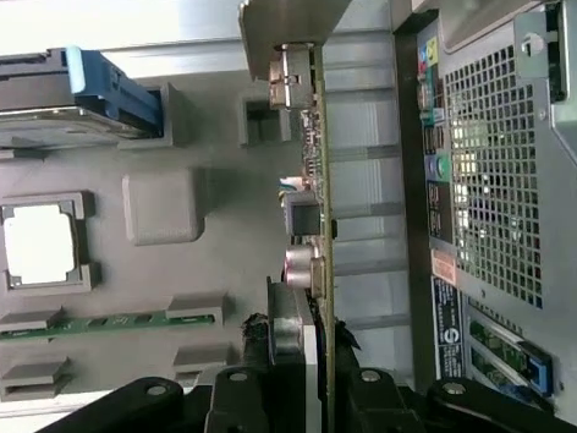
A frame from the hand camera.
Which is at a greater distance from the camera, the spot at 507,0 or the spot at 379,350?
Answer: I'd go with the spot at 379,350.
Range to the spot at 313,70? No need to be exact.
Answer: Approximately 12 centimetres.
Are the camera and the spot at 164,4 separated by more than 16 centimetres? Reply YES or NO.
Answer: YES
